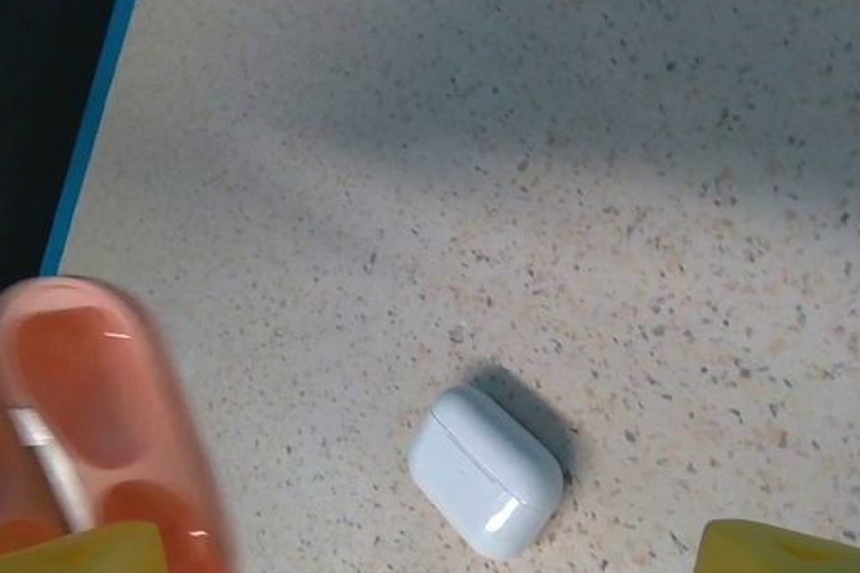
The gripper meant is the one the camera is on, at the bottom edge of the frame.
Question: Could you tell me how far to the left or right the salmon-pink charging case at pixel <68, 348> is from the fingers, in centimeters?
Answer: About 6.6 cm to the left, I think.

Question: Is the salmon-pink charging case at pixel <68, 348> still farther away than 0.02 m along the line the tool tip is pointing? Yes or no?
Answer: Yes

